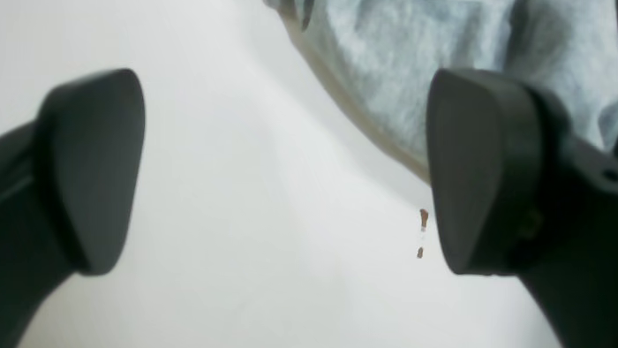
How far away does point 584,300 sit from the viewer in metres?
0.074

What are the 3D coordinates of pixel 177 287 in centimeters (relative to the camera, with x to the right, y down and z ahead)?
(-5.9, 5.1, 22.0)

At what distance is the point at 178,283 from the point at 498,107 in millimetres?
180

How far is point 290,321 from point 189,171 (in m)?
0.089

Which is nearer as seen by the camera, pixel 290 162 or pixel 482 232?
pixel 482 232

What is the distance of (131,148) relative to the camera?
10.1 centimetres

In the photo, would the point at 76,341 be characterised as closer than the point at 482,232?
No

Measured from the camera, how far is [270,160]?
243 millimetres

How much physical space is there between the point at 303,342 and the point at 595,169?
15.8 cm

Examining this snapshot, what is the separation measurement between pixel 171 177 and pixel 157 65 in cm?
7.3

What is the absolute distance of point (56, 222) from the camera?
0.080 metres

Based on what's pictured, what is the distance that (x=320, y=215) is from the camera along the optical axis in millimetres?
229

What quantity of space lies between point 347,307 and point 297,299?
0.072 ft

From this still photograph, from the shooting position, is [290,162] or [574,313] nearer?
[574,313]

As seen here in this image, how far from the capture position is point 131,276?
22.3cm

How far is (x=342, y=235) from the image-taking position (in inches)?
8.83

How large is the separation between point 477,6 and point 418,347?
0.159 m

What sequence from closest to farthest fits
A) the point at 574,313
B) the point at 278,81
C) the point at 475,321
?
the point at 574,313, the point at 475,321, the point at 278,81

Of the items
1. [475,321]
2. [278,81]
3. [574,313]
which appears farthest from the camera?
[278,81]

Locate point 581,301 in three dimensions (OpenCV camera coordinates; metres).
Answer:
(0.041, 0.019, 0.074)

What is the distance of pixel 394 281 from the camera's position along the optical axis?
214 mm

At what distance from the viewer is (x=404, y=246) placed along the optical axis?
22.0cm

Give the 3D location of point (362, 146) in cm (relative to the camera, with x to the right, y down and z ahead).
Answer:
(2.7, -1.4, 24.3)
